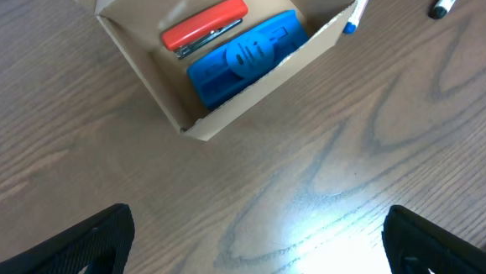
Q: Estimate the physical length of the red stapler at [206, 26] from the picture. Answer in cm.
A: Approximately 10.1 centimetres.
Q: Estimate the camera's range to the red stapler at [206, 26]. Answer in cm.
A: About 30.3 centimetres.
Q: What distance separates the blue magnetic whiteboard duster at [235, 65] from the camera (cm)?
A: It's about 30.1 centimetres away.
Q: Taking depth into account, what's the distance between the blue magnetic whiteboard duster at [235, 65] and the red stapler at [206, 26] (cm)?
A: Somewhere around 5.5 centimetres.
